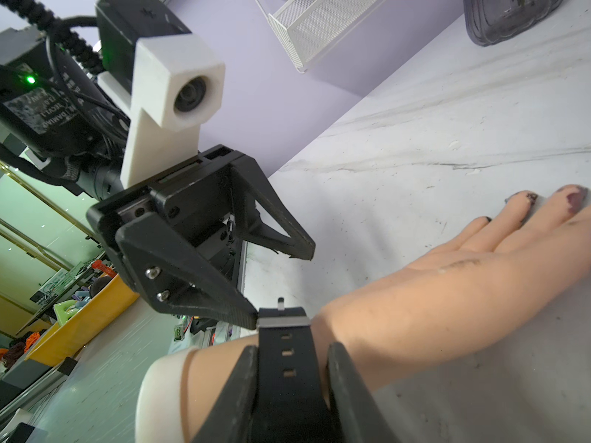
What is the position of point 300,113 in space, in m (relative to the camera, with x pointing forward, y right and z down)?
(0.604, 0.012, -0.247)

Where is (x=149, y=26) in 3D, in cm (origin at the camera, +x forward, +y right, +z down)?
(9.7, -5.9, -7.3)

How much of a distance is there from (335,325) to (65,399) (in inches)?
23.83

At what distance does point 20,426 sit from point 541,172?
79.6cm

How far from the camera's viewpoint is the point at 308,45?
42.6 cm

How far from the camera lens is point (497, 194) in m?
0.189

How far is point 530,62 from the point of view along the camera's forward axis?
0.269 meters

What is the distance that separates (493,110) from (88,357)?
79.0 cm

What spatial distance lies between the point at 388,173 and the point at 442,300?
8.69 inches

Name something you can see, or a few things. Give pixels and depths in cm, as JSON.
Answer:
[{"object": "silver buckle", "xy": [282, 320], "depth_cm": 10.3}]

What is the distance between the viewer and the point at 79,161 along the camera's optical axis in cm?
18.4

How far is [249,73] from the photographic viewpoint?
21.72 inches

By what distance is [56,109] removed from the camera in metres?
0.146

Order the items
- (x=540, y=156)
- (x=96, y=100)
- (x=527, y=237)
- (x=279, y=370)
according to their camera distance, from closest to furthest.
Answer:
1. (x=279, y=370)
2. (x=527, y=237)
3. (x=96, y=100)
4. (x=540, y=156)

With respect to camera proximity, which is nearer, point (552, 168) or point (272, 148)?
point (552, 168)

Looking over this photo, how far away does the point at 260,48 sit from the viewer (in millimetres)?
533

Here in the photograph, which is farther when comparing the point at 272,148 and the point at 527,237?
the point at 272,148

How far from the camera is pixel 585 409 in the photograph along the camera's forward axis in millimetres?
103
